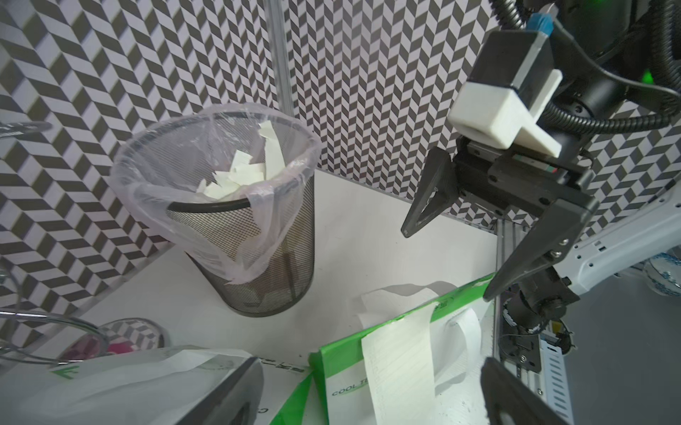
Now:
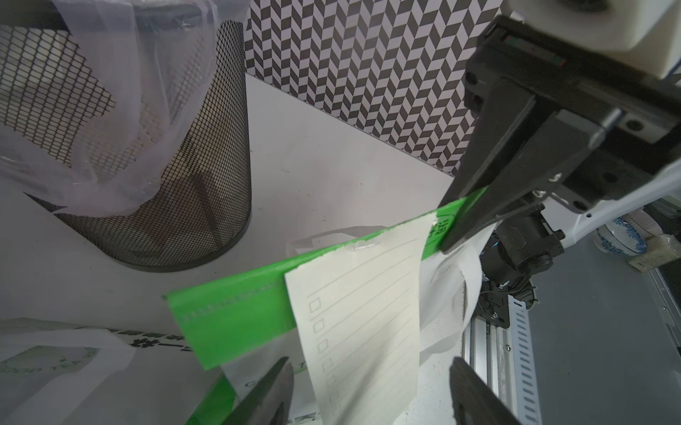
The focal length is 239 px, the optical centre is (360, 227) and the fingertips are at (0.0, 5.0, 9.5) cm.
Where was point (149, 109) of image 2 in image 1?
[271, 229]
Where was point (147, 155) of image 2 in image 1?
[267, 251]
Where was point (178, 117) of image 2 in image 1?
[283, 230]
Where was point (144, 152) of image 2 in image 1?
[266, 250]
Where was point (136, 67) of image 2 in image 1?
[271, 213]
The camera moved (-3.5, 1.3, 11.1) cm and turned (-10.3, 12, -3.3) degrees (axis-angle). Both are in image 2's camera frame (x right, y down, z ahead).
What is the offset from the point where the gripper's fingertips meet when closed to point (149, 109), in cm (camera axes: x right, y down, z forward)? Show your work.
In image 1: (271, 229)
Lens distortion: small, but non-square pixels can throw off triangulation
Estimated depth ≈ 14.5 cm
Right of the camera ≈ -13.0 cm
Down from the camera ≈ -6.8 cm
Offset = (right, down, depth) − fingertips = (-13.0, -6.8, 14.5) − (0.0, 5.0, 9.5) = (-13.0, -11.8, 5.0) cm
Between the fingers? no
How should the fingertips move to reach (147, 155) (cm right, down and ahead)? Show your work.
In image 1: (267, 251)
Lens distortion: small
With the camera's turn undone = (267, 251) rotated by (10.3, -12, 3.3) degrees = (203, 200)
Parallax in x = 203 − 147 = 56 px
Pixels from centre = 203 − 360 = -157 px
Depth = (focal length × move right − pixels from centre × move ahead) / parallax = (239 × (-3.5) − (-157) × 11.1) / 56 = (-836.5 − (-1742.7)) / 56 = 906.2 / 56 = 16.2 cm
Right of the camera ≈ -14.6 cm
Down from the camera ≈ -4.6 cm
Offset = (right, down, depth) − fingertips = (-14.6, -4.6, 16.2) − (0.0, 5.0, 9.5) = (-14.6, -9.6, 6.7) cm
Between the fingers? no
